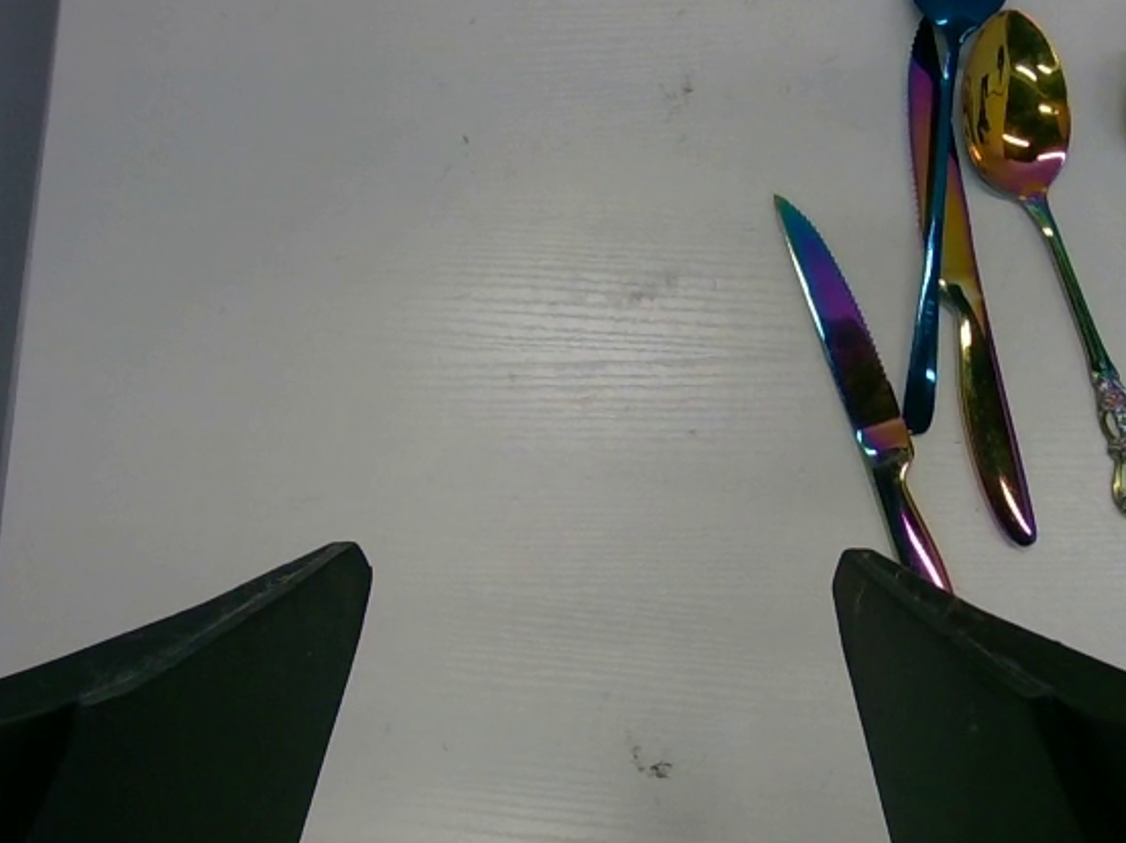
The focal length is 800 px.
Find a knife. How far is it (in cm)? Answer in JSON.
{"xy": [852, 349], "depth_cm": 31.0}
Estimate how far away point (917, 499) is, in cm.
30.4
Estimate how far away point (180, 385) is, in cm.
33.6
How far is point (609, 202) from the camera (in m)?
0.327
